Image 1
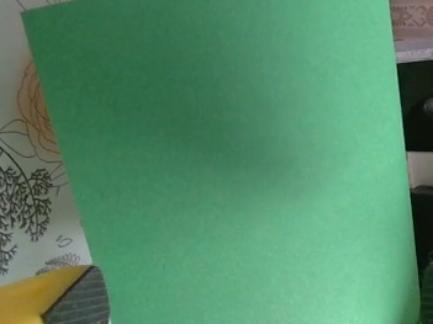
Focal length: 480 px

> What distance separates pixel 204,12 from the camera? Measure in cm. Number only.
9.0
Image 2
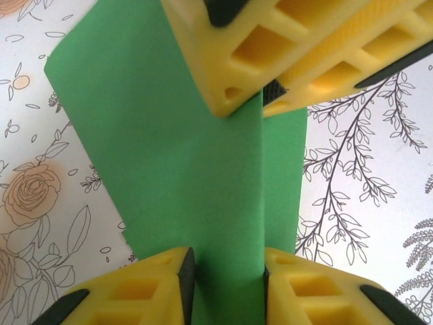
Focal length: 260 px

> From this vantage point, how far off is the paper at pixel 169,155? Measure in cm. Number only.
10.6
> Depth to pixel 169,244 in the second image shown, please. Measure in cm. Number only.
10.2
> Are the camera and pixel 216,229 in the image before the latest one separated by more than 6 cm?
Yes
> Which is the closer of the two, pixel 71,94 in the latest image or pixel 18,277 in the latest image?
pixel 18,277 in the latest image
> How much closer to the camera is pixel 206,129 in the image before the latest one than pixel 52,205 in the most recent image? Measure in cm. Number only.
2.1
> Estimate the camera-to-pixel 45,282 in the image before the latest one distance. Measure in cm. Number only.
8.8
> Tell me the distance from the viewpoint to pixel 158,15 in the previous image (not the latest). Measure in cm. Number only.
8.9
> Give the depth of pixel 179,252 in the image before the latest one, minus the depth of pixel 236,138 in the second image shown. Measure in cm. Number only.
2.6
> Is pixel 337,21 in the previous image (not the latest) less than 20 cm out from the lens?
Yes
